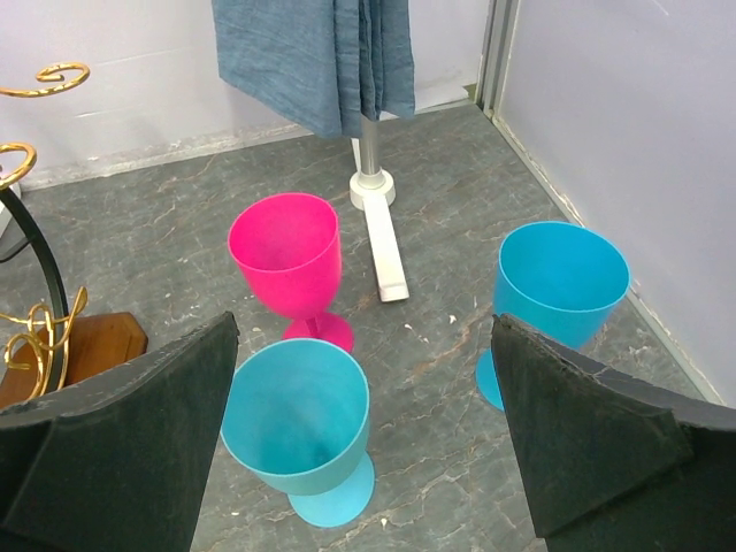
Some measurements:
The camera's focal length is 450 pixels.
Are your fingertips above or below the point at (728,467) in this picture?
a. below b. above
b
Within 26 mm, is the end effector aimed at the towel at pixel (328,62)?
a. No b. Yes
a
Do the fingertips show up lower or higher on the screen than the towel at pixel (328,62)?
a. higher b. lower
b
